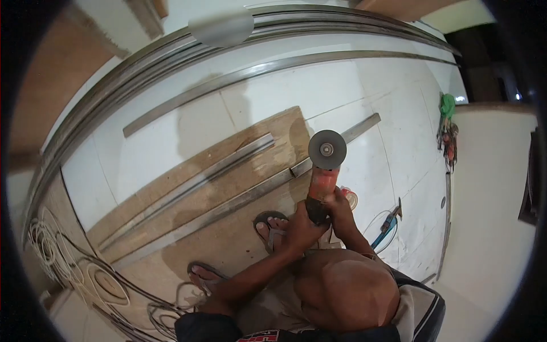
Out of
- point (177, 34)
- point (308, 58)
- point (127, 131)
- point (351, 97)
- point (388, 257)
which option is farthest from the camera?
point (388, 257)

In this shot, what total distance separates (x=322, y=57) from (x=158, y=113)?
56.8 centimetres

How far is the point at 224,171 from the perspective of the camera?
1.558 feet

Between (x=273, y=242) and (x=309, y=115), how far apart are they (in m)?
0.407

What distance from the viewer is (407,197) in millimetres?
689

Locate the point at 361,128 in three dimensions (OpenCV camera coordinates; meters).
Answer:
(0.313, -0.160, 0.574)

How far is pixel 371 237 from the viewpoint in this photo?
66.6cm

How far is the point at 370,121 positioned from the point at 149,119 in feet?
2.495

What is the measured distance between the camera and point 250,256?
0.545 metres

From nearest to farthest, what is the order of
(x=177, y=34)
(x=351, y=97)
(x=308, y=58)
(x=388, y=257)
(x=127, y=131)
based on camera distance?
(x=177, y=34)
(x=127, y=131)
(x=308, y=58)
(x=351, y=97)
(x=388, y=257)

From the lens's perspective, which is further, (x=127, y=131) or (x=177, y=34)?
(x=127, y=131)

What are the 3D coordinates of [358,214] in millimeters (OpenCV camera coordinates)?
(323, 165, 620)

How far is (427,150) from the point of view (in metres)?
0.700

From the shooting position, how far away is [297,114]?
510 mm

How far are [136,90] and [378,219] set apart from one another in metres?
1.003

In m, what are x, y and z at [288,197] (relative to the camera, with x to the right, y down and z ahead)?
(0.040, 0.080, 0.542)

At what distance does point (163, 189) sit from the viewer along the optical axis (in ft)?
1.451

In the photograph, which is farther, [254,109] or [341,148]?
[254,109]

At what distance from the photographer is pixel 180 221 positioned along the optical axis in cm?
46.4

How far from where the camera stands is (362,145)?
58.5 cm

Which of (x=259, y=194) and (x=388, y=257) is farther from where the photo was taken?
(x=388, y=257)

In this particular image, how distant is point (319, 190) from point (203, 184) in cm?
31.4

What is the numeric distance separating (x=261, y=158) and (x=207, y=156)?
154mm
